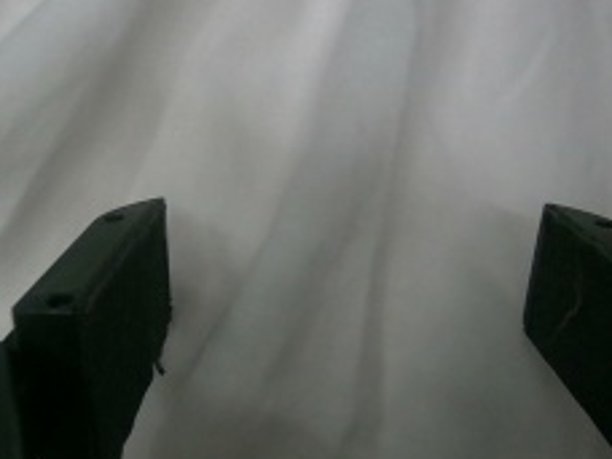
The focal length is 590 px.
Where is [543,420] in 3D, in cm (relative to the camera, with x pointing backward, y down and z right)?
(-12.2, 3.9, 4.9)

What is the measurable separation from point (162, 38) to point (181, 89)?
0.053 feet

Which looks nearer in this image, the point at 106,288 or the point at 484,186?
the point at 106,288

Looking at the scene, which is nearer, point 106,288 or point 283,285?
point 106,288

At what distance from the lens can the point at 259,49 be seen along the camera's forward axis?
150 mm

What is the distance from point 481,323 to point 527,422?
0.073 ft

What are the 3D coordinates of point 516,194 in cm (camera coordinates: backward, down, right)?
(-13.5, -0.8, 4.8)

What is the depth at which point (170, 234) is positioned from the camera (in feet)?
0.454

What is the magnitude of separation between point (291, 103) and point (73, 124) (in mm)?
55

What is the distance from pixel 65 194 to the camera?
5.54 inches

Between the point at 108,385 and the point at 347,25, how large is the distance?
0.111m

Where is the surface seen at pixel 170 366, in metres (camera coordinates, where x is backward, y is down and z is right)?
(-0.122, 0.029, -0.028)

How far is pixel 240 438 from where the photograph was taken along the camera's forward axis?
4.80 inches

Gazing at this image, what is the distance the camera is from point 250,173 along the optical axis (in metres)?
0.140

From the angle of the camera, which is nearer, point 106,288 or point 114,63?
point 106,288

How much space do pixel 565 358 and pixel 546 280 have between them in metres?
0.013

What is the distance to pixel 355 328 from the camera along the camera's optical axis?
0.418ft

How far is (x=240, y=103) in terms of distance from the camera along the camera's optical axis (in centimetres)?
14.5

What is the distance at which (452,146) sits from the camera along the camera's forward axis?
0.456 ft

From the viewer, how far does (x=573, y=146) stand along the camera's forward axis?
0.138 m

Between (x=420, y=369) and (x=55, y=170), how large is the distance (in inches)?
3.85
